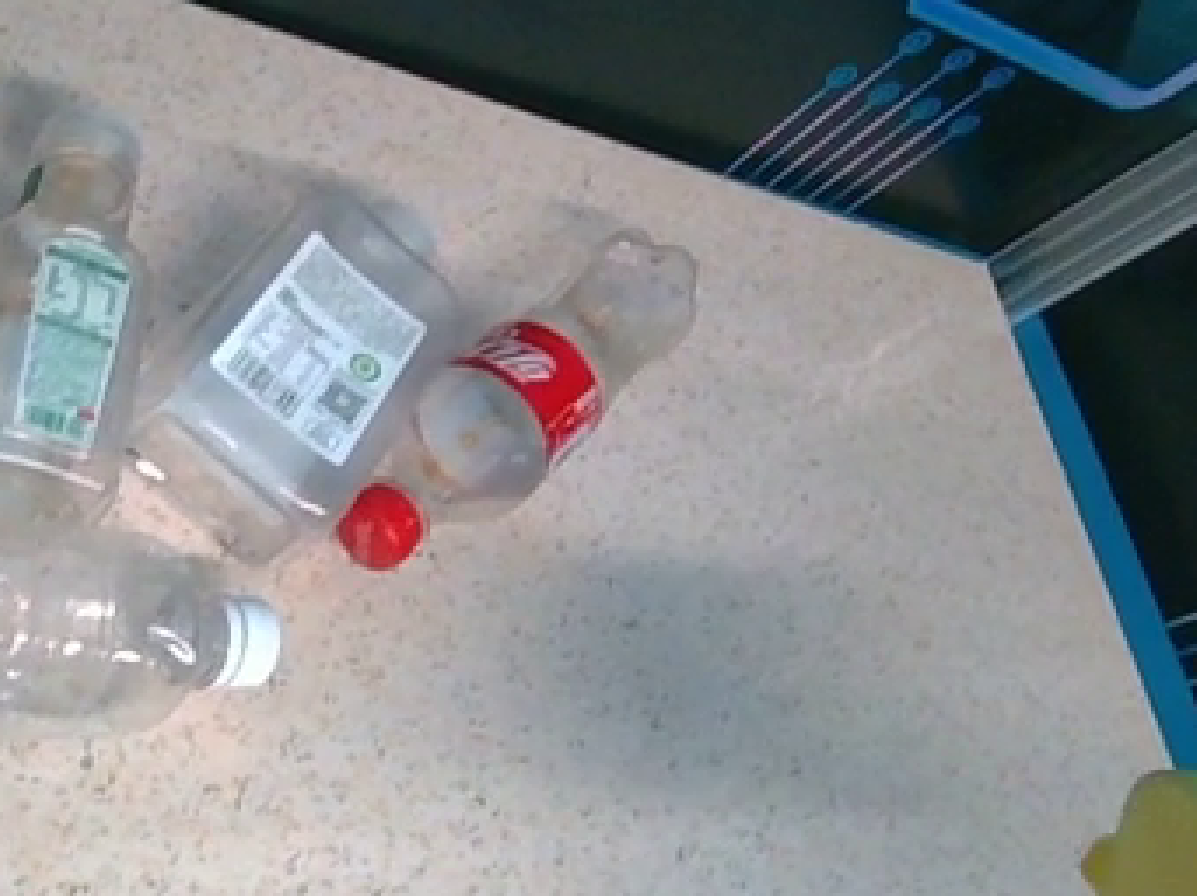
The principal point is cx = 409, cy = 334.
1. Using a camera-centered coordinate system with x forward, y right, z up, where is the red-capped bottle, in centimetres?
[53.4, 4.2, -2.7]
